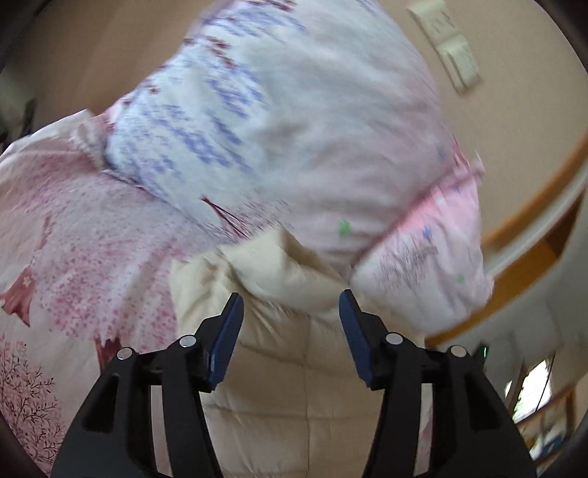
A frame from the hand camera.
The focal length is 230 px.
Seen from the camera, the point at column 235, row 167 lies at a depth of 20.9 cm.
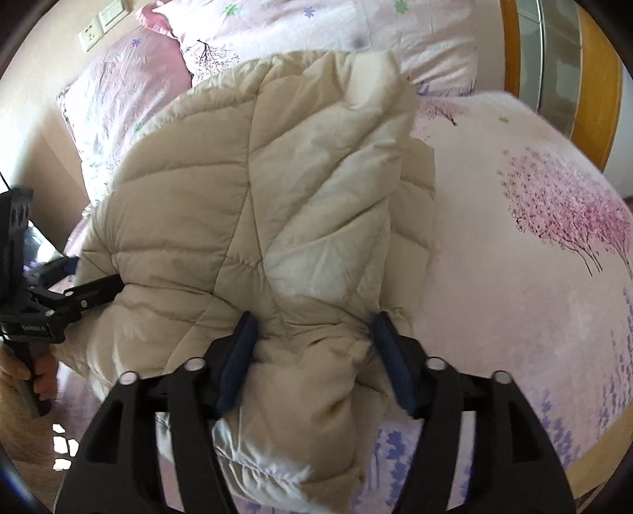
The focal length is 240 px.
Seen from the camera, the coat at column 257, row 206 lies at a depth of 10.9 cm.
